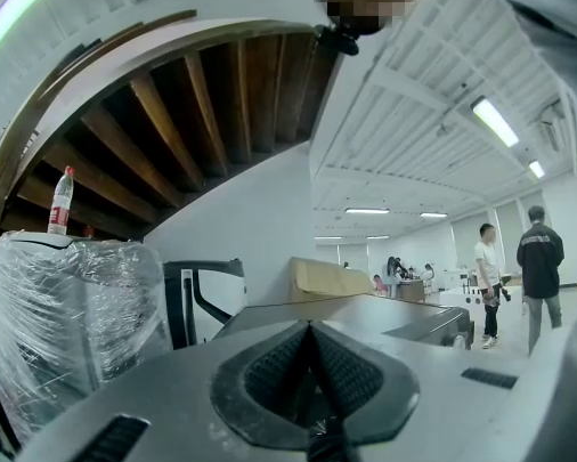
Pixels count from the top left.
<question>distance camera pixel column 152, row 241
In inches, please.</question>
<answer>Depth: 56.0 inches.</answer>
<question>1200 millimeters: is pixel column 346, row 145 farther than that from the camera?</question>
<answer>yep</answer>
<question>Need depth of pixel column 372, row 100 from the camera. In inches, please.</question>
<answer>The camera is 55.3 inches from pixel column 372, row 100.</answer>
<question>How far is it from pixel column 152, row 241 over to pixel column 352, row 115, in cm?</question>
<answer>The distance is about 219.7 centimeters.</answer>
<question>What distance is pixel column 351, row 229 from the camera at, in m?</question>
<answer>It's 4.560 meters away.</answer>
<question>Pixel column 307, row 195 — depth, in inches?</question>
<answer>Looks like 70.0 inches.</answer>
